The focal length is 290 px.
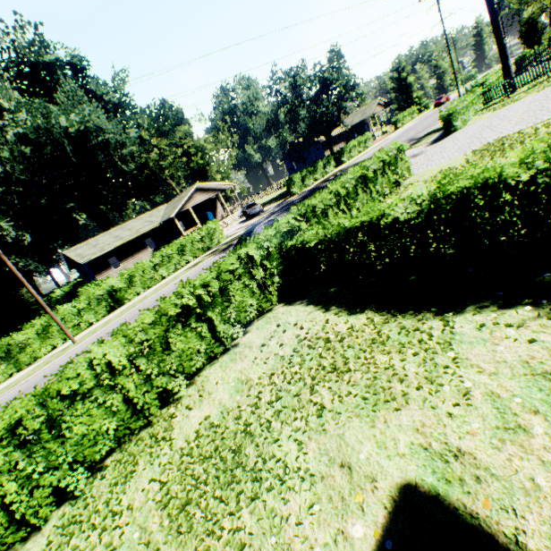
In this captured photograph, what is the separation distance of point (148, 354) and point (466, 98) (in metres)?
28.0

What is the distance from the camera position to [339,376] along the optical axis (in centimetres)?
495

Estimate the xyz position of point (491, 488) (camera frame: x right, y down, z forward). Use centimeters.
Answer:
(201, 198, 266)

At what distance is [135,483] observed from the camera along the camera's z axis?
500 centimetres

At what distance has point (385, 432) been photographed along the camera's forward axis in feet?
12.1

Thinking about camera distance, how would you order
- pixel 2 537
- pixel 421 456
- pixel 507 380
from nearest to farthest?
pixel 421 456 → pixel 507 380 → pixel 2 537

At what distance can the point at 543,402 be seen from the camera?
3.04 m

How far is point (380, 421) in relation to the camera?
12.7ft

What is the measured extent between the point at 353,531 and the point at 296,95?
4171 centimetres

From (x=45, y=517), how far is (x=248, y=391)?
4.35m

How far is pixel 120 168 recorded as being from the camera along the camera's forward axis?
4723cm

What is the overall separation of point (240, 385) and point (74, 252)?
3745 cm

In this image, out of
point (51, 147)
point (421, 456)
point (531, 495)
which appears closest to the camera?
point (531, 495)

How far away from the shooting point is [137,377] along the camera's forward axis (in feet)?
20.5

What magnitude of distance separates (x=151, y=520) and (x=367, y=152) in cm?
4375

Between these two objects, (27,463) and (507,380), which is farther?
(27,463)

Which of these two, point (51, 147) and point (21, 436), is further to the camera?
point (51, 147)

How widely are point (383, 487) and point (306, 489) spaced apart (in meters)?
0.95

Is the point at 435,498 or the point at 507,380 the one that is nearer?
the point at 435,498

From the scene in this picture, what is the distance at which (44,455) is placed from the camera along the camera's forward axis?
16.7 ft

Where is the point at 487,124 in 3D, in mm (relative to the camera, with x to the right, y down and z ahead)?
(12541, -8899, 17047)

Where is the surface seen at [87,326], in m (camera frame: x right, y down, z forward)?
(-13.27, 3.63, 20.05)

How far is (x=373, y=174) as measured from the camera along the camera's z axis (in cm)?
1306
